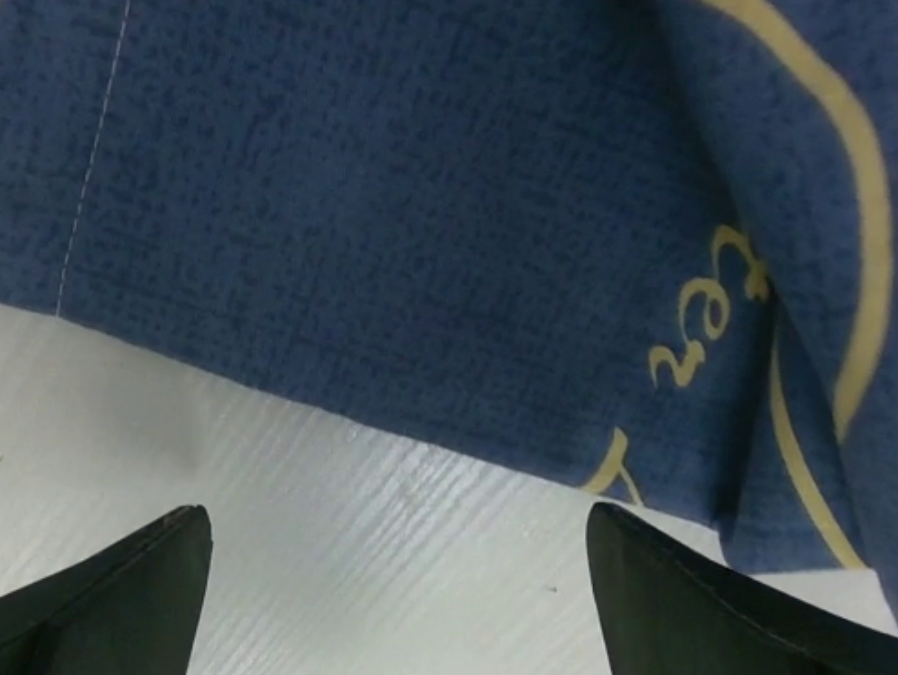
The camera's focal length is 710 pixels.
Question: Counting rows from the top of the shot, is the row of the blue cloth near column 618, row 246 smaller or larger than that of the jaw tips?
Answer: Smaller.

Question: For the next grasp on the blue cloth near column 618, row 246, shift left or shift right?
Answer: Right.

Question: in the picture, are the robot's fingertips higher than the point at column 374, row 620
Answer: Yes.

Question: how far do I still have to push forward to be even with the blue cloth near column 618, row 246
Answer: 3.7cm.

